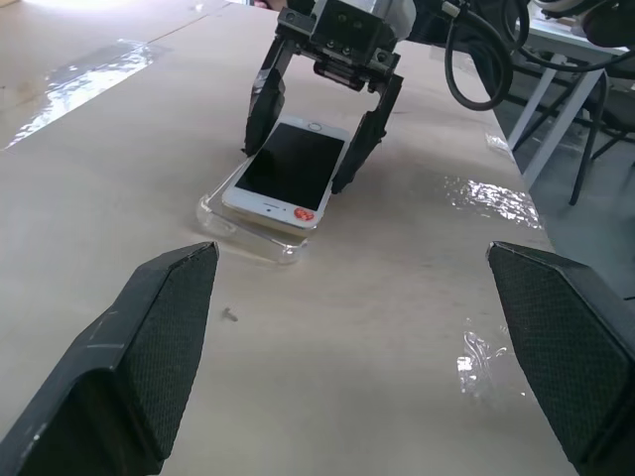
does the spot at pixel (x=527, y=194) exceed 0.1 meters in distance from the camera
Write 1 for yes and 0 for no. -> 1
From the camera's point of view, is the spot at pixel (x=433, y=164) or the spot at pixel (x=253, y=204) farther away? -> The spot at pixel (x=433, y=164).
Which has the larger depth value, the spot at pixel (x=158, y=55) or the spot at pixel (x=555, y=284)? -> The spot at pixel (x=158, y=55).
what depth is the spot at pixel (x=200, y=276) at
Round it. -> 0.09 meters.
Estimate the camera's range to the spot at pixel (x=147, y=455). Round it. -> 0.07 meters.
